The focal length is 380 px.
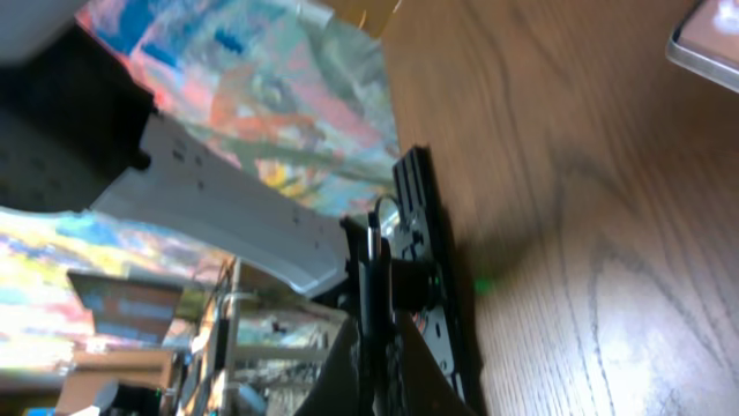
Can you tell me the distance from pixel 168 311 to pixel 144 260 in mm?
270

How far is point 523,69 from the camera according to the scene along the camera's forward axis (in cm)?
40.9

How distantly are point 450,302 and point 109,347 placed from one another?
144.51 inches

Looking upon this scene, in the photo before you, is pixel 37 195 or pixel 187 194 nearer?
pixel 37 195

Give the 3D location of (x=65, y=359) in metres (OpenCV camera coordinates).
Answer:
(-2.613, 1.338, 3.222)

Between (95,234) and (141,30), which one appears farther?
(95,234)

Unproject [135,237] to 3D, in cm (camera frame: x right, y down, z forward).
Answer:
(-96.0, 13.2, 155.1)

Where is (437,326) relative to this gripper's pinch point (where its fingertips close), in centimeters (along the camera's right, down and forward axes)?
(8.0, 10.1, 32.9)

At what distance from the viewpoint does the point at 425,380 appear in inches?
2.44

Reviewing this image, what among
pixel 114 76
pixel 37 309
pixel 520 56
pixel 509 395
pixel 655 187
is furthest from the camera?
pixel 37 309

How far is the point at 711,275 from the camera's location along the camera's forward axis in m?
0.235

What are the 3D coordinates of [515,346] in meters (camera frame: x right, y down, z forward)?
(0.141, 0.132, 0.351)

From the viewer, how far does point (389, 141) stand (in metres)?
1.093

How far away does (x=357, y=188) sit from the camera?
1292mm

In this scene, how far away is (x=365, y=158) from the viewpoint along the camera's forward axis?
3.794ft

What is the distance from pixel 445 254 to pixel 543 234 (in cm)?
13.2

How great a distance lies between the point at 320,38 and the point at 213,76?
0.271 meters

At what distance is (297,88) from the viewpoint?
2.968ft

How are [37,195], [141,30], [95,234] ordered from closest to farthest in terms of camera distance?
[37,195] → [141,30] → [95,234]

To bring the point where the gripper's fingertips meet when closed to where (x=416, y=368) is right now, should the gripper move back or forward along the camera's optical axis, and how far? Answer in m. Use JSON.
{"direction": "back", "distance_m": 0.029}

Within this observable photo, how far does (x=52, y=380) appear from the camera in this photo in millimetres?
3430

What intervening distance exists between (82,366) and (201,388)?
2.664 m

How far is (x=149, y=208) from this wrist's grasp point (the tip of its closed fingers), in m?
0.196

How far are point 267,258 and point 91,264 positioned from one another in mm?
1895

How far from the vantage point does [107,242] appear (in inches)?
63.13

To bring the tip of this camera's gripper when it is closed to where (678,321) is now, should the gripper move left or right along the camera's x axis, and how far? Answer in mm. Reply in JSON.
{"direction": "right", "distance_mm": 206}
